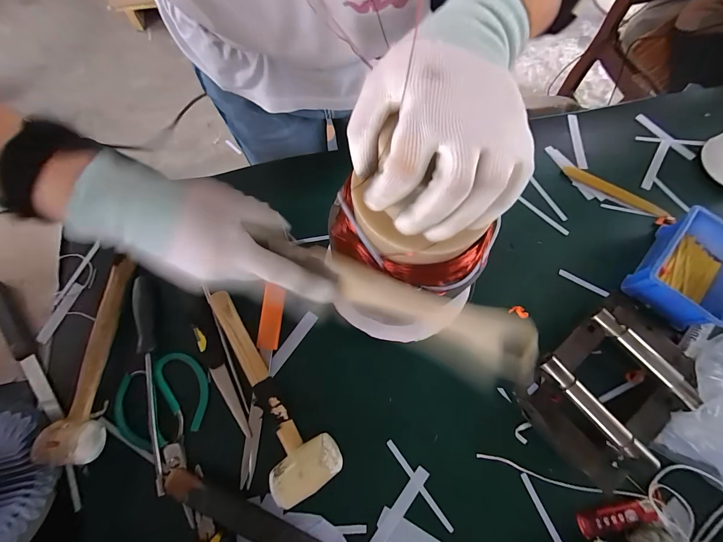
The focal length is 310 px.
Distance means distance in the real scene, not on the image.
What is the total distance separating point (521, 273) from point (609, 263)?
0.119 m

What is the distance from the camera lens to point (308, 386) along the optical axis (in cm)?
39.1

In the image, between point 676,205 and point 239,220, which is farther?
point 676,205

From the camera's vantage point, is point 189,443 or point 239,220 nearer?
point 239,220

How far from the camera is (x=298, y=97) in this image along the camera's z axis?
380 millimetres

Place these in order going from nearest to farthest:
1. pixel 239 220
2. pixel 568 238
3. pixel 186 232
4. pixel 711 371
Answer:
pixel 186 232
pixel 239 220
pixel 711 371
pixel 568 238

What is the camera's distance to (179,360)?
381 millimetres

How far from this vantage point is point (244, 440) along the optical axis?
1.194 ft

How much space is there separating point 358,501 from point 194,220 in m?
0.343

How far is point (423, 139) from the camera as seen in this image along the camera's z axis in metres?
0.166

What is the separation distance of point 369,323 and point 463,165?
0.819ft

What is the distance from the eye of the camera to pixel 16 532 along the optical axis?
0.307 meters

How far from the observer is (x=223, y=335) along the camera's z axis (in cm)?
38.9

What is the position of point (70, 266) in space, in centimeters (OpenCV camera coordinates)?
(-40.9, -0.7, 43.5)

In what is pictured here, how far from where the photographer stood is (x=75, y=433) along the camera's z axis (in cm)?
33.5

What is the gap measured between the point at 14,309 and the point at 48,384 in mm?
115

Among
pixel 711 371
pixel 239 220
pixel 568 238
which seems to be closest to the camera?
pixel 239 220

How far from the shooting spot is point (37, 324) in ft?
1.341

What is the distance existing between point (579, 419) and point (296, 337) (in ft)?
1.122

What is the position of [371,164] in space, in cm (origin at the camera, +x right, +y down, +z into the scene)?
(0.6, -7.0, 20.6)

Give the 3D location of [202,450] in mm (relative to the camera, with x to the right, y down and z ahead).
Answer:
(-184, 207, 359)

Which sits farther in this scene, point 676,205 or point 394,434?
point 676,205

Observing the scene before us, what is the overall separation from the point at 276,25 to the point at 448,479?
48.8 cm
